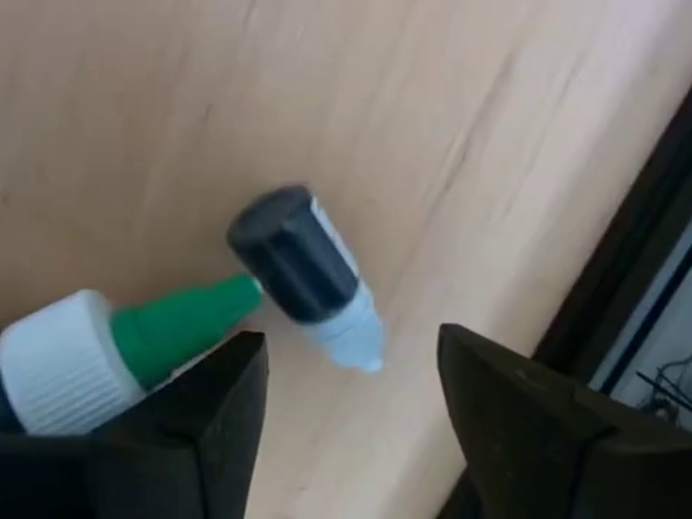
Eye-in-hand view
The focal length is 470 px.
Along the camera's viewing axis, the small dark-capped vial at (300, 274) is 0.080 m out.
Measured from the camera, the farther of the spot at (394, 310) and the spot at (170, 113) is the spot at (394, 310).
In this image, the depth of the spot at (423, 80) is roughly 0.104 m.
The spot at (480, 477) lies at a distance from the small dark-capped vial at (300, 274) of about 0.051 m.
